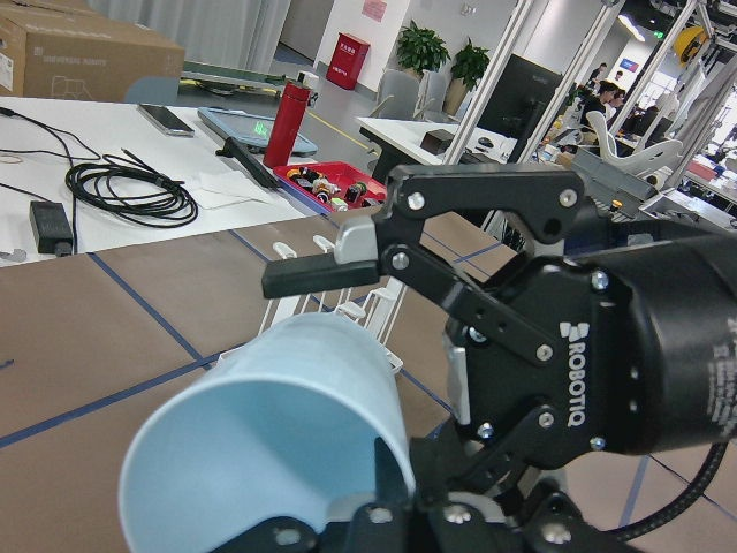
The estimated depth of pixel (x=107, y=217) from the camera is 92.1cm.
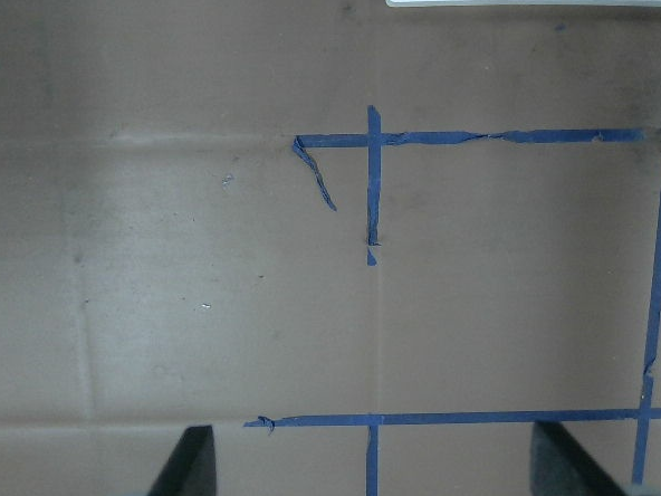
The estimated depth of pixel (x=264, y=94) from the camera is 40.7cm.
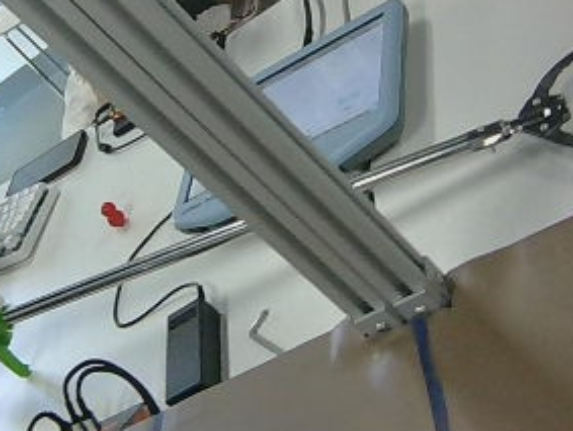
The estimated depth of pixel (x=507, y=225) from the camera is 75.5cm.
